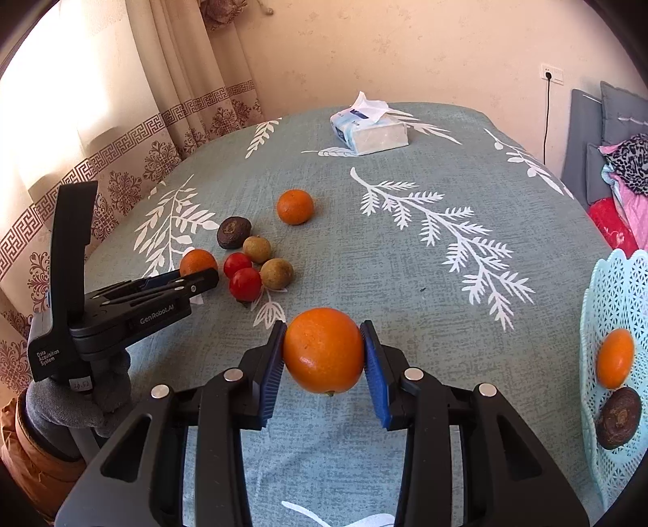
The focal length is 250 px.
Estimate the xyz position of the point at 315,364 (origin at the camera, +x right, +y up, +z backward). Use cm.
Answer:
(-0.2, -3.9, -9.4)

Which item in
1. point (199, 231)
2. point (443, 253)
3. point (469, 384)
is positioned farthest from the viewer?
point (199, 231)

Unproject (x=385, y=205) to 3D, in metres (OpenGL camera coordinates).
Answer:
(0.069, 0.065, -0.256)

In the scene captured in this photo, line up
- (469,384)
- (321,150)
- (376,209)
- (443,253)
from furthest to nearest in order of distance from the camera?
(321,150), (376,209), (443,253), (469,384)

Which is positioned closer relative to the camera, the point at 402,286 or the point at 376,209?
the point at 402,286

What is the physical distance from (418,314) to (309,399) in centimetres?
9.5

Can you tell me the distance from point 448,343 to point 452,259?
0.078 m

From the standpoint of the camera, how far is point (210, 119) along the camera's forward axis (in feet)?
2.413

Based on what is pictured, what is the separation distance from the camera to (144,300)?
0.124 m

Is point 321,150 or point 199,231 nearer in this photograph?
point 199,231

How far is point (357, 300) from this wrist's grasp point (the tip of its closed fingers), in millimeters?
64

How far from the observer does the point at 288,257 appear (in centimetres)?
23.8

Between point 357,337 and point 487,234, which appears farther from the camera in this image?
point 487,234

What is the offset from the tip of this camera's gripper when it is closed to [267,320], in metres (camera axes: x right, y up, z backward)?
(-0.043, -0.007, -0.064)

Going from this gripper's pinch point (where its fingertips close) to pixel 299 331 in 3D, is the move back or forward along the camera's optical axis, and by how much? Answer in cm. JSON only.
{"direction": "back", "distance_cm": 2.6}

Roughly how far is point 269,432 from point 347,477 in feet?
0.182

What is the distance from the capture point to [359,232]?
238 millimetres

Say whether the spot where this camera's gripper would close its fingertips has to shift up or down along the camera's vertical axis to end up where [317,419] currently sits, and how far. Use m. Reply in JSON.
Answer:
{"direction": "down", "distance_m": 0.055}

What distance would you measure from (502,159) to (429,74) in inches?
35.15

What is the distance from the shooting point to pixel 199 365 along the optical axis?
172 mm

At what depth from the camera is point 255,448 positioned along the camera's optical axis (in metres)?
0.121

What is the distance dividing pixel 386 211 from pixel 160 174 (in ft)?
2.105

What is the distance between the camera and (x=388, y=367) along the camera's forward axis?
3.14 inches

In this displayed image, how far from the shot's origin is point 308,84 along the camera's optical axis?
0.932 metres

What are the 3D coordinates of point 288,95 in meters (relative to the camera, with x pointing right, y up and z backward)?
(-0.151, 0.812, -0.984)

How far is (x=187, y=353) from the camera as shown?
0.182m
